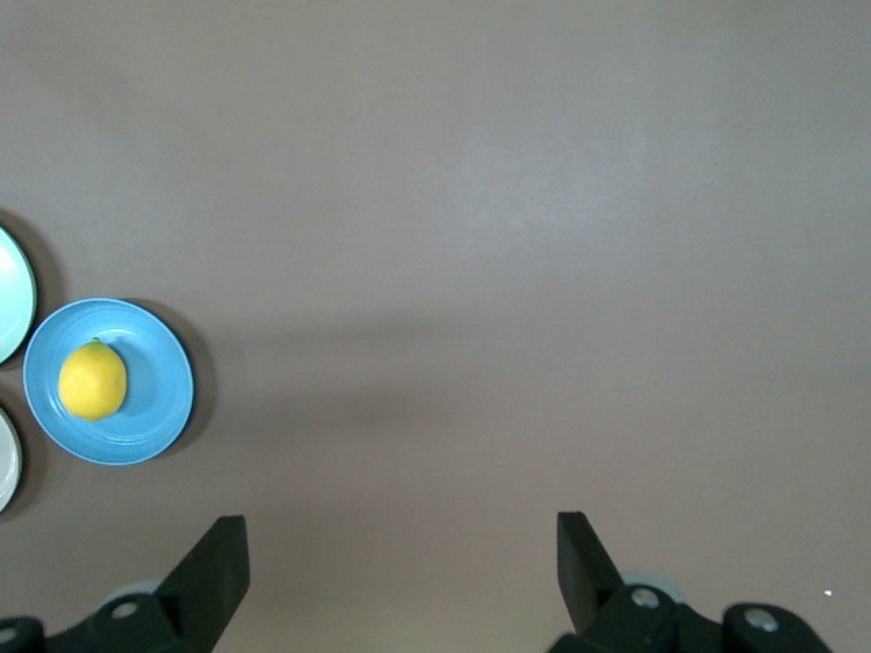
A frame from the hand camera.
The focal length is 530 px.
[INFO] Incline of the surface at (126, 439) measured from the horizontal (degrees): 16
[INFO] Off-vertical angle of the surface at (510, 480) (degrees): 90
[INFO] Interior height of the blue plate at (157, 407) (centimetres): 1.4
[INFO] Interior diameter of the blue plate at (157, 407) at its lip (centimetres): 18.4
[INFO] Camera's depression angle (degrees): 81
